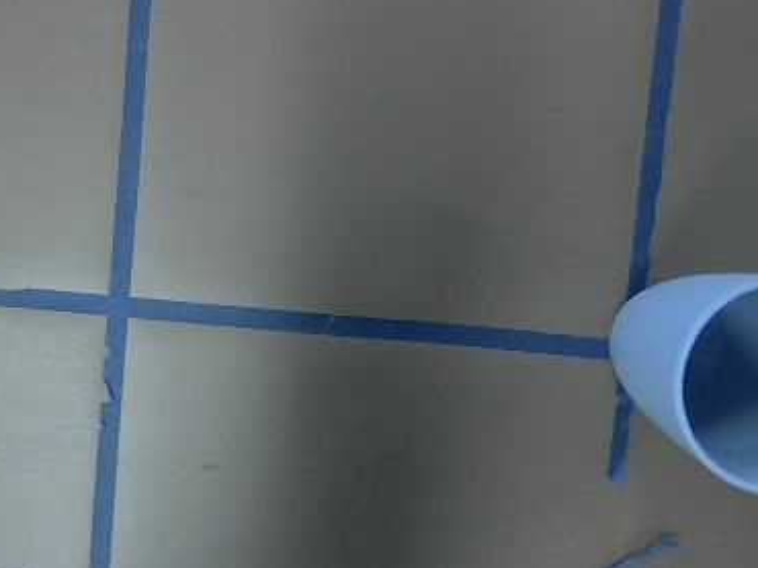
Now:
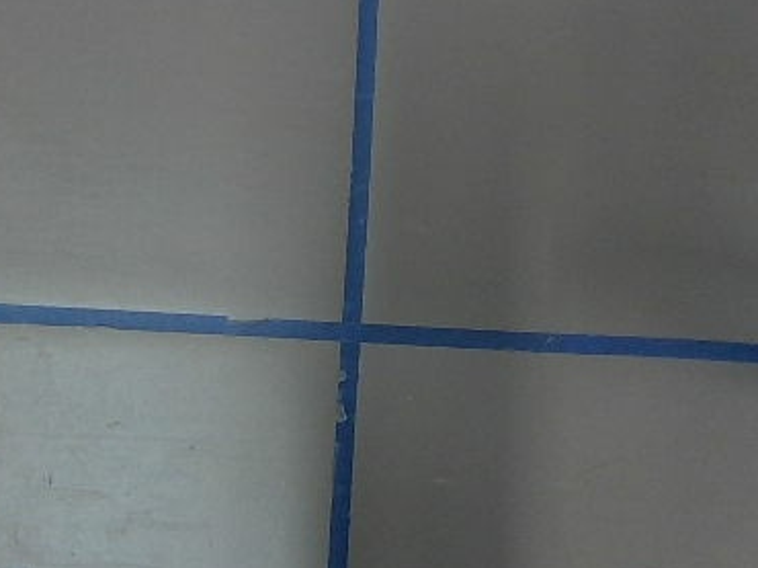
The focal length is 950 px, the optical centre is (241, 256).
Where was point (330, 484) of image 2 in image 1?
[93, 468]
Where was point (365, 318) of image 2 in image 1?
[133, 291]
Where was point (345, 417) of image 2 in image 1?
[109, 397]
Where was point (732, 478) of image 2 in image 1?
[523, 477]
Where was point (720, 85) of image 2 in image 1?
[528, 47]
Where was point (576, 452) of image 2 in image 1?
[356, 442]
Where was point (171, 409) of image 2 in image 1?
out of view
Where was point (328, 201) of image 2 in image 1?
[97, 163]
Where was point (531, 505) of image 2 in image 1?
[306, 497]
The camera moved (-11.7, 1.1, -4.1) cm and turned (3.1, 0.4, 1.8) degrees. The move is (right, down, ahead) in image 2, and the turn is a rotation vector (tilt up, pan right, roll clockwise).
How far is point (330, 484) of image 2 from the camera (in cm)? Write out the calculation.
In image 1: (93, 468)
Lens distortion: small
Corrected for the turn = (93, 468) rotated by (-3.1, -0.4, -1.8) degrees = (92, 528)
Shift in x = 92 − 330 = -238 px
Pixels from centre = 92 − 241 = -149 px
Depth = (focal length × move right − pixels from centre × move ahead) / shift = (950 × (-11.7) − (-149) × (-4.1)) / (-238) = (-11115 − 610.9) / (-238) = -11725.9 / (-238) = 49.3 cm
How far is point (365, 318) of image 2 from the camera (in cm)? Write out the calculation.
In image 1: (133, 291)
Lens distortion: small
Corrected for the turn = (133, 291) rotated by (-3.1, -0.4, -1.8) degrees = (128, 346)
Shift in x = 128 − 365 = -237 px
Pixels from centre = 128 − 241 = -113 px
Depth = (focal length × move right − pixels from centre × move ahead) / shift = (950 × (-11.7) − (-113) × (-4.1)) / (-237) = (-11115 − 463.3) / (-237) = -11578.3 / (-237) = 48.9 cm
